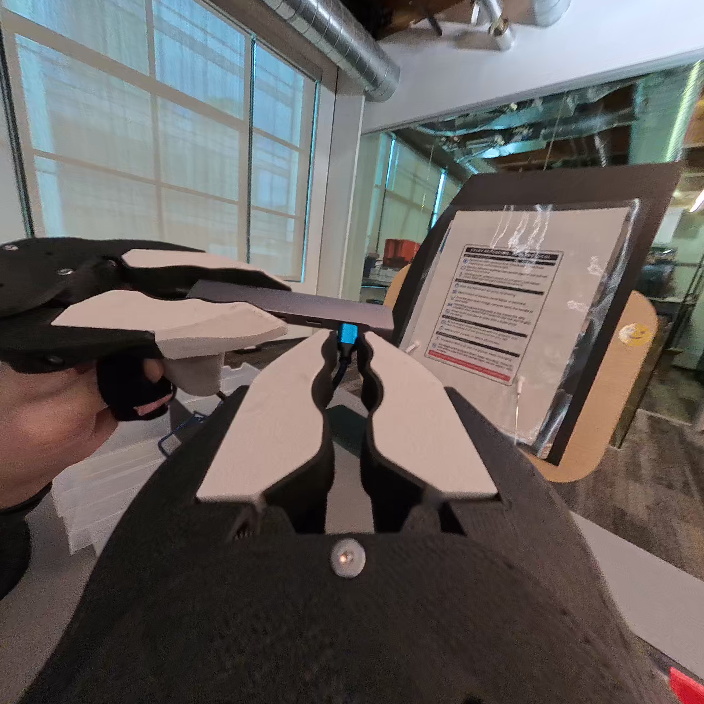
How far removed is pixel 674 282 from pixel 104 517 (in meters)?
6.65

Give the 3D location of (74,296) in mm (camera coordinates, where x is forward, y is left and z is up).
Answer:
(138, 130, 26)

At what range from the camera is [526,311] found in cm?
37.9

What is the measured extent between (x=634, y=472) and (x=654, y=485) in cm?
12.2

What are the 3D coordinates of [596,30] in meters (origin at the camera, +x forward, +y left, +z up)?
(1.893, -1.564, 2.060)

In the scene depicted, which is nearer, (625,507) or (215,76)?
(625,507)

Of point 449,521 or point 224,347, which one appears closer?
point 449,521

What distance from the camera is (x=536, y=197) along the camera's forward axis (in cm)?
44.6

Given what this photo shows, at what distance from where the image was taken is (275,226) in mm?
3234

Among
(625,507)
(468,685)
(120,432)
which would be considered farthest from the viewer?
(625,507)

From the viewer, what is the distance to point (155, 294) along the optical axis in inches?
6.40

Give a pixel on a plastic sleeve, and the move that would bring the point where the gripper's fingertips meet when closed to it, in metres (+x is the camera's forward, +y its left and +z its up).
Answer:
[506,316], offset (0.248, -0.207, 0.040)

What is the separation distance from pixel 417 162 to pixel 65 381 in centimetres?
554.3

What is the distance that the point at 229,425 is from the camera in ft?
0.27

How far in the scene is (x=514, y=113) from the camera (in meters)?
2.94

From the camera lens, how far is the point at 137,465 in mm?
437

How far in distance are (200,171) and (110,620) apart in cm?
326.9

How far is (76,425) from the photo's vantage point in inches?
5.90
